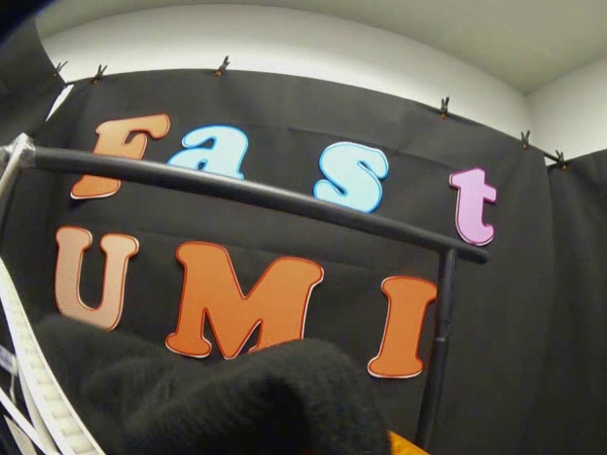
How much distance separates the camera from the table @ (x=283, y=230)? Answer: Table not visible
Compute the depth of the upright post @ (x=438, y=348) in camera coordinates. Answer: 251 mm
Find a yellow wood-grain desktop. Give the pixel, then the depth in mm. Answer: Not in this picture
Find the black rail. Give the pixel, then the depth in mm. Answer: (x=234, y=192), 216 mm
